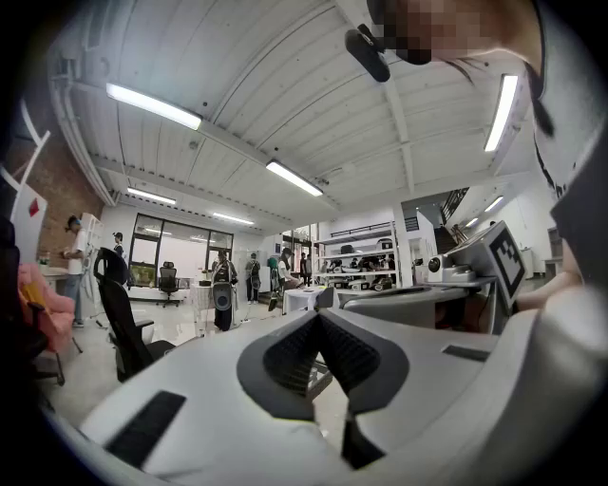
Tell me how far into the scene the surface at (329, 143) sits, measured from the camera. (in m) Reply in plain English.
Depth: 1.65m.
What's the distance to the surface at (293, 167) from the camera position? (in m) Reply in plain English.
2.10m, roughly.
What's the camera's distance to the surface at (279, 190)? (in m) Reply in plain English.
Maybe 2.72m.
what is distance of the surface at (276, 219) to the camera
(in m) Reply in plain English.
Approximately 3.98m.
